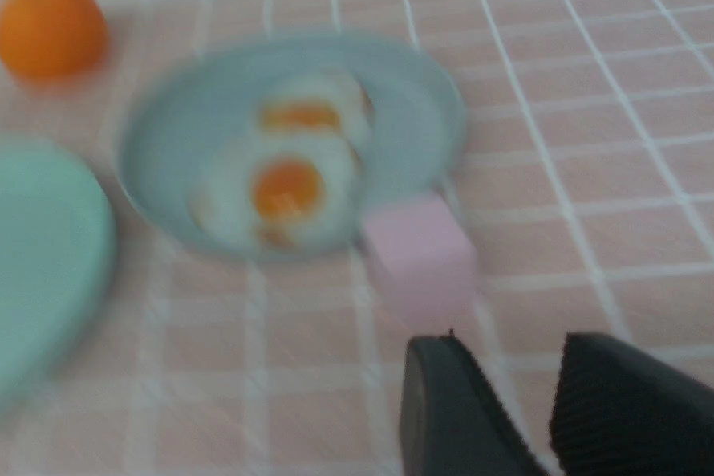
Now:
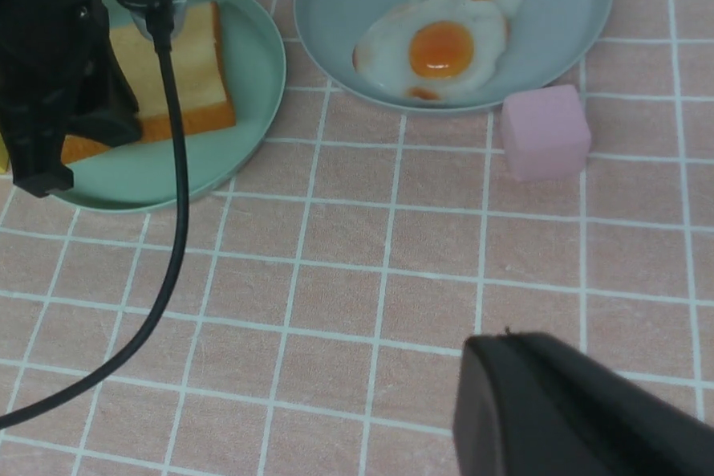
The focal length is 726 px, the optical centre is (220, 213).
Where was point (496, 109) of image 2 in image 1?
[358, 241]
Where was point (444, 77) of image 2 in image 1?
[293, 214]
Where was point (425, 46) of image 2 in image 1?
[267, 183]
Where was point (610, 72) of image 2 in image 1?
[484, 191]
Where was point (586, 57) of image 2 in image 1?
[453, 180]
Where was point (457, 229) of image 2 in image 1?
[338, 399]
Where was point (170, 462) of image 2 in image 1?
out of view
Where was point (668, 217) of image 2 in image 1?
hidden
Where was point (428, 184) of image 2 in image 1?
[293, 344]
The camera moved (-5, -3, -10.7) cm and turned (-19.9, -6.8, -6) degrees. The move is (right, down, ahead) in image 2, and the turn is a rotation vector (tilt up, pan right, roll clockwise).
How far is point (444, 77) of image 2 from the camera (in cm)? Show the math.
Same point in image 1: (293, 214)
Lens distortion: small
Without the rotation = (293, 214) rotated by (19.9, 6.8, 6) degrees = (403, -38)
Disparity in y = -38 - 77 = -115 px
Pixels from centre = -38 - 213 = -251 px
Depth = (focal length · move down - pixels from centre · move ahead) / disparity = (726 · (-3) - (-251) · (-10.7)) / (-115) = (-2178 - 2685.7) / (-115) = -4863.7 / (-115) = 42.3 cm
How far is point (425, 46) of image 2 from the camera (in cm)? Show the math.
Same point in image 1: (267, 183)
Lens distortion: small
Without the rotation = (267, 183) rotated by (19.9, 6.8, 6) degrees = (380, -76)
Disparity in y = -76 - 46 = -122 px
Pixels from centre = -76 - 213 = -289 px
Depth = (focal length · move down - pixels from centre · move ahead) / disparity = (726 · (-3) - (-289) · (-10.7)) / (-122) = (-2178 - 3092.3) / (-122) = -5270.3 / (-122) = 43.2 cm
